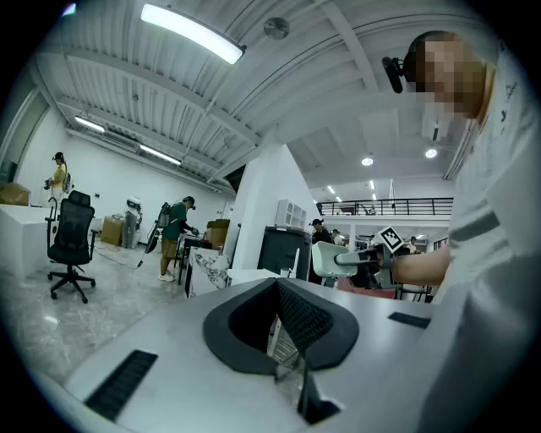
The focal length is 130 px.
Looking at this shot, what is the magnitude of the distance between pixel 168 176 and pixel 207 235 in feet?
10.032

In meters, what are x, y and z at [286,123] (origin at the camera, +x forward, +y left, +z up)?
(1.685, -0.197, 1.422)

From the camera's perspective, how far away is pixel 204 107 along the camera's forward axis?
4.608 feet

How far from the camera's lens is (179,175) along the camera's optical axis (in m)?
3.635

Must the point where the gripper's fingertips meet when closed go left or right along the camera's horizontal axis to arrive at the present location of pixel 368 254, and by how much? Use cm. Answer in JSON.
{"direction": "right", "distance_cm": 22.7}

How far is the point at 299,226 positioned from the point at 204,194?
3.745m

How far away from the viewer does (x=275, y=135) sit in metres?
1.828

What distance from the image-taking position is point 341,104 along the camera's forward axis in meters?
1.087

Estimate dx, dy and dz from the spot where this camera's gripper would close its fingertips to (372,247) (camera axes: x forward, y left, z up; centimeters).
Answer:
(16.5, -24.6, -2.5)

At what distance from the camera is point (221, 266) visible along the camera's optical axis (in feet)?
5.095

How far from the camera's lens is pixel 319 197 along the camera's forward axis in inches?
332.61

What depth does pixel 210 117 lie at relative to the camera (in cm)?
156.2

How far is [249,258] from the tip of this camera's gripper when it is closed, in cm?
150.3

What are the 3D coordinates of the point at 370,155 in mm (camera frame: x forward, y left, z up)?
(4914, -4669, 2949)

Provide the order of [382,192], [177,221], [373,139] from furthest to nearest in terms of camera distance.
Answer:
[382,192]
[373,139]
[177,221]

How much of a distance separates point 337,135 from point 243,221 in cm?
560.3

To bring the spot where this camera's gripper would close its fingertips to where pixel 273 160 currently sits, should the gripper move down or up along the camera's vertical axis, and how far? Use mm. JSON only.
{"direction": "up", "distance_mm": 891}

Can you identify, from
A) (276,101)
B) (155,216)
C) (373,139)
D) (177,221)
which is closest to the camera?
(276,101)

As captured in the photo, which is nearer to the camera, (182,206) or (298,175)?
(182,206)

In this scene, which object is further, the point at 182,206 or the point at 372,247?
the point at 182,206

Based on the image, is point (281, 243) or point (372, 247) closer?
point (372, 247)

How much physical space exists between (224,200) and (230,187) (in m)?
0.833

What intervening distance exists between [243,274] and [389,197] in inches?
347.04

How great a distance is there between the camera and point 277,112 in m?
1.601

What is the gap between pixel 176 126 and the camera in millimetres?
1974

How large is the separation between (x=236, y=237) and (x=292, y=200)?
2140 millimetres

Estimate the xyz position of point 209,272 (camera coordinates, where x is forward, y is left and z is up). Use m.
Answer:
(1.436, 0.803, -0.707)
